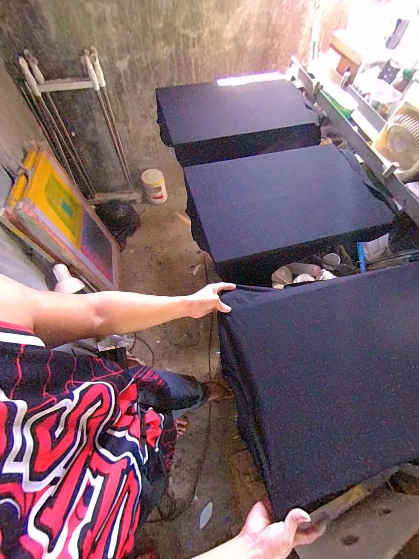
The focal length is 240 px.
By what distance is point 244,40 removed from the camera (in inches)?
62.55

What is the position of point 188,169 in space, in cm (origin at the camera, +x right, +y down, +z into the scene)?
(-7.9, -40.8, 87.1)

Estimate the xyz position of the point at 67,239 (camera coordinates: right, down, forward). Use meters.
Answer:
(-0.609, -0.171, 1.007)

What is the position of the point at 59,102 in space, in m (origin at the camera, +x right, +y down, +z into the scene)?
(-0.801, -0.949, 1.260)

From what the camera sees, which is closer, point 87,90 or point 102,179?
point 87,90

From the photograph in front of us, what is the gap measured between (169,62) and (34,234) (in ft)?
4.97

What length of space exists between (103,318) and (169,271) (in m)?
1.29

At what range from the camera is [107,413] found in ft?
1.09

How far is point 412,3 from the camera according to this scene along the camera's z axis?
858mm

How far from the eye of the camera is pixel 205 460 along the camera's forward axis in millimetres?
1233

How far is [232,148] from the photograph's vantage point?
102.5cm

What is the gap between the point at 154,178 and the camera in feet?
6.00

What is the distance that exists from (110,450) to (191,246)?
154.2 centimetres

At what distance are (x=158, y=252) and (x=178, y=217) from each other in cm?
34.2

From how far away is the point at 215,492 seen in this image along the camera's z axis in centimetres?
115.2

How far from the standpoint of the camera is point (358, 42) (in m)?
1.12

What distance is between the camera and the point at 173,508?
1.13 meters

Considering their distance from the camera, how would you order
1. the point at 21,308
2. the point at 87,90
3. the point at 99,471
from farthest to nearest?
the point at 87,90 → the point at 99,471 → the point at 21,308

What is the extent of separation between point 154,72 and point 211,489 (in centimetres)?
258.7

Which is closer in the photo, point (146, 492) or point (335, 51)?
point (146, 492)

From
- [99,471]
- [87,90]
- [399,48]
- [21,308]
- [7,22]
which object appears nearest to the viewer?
[21,308]

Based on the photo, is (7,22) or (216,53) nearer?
(7,22)

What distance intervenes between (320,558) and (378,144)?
1557 millimetres
